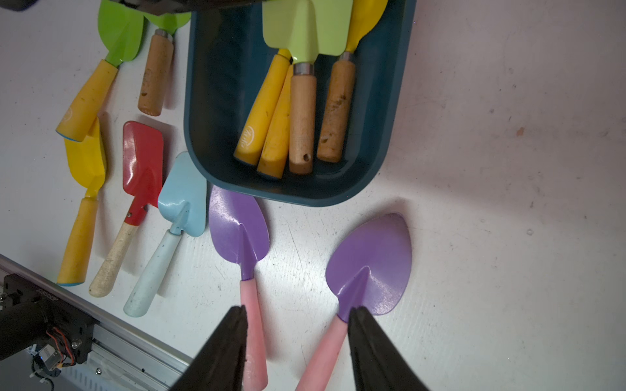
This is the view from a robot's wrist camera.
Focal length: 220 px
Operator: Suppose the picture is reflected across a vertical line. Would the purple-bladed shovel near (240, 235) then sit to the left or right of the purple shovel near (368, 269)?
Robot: Right
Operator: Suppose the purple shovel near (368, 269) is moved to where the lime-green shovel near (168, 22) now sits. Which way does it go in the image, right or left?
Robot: Left
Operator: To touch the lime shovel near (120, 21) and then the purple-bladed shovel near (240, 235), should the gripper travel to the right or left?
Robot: Right
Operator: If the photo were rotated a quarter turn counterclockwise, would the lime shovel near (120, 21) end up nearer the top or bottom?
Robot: Bottom
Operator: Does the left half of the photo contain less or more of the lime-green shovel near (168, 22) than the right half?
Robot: More
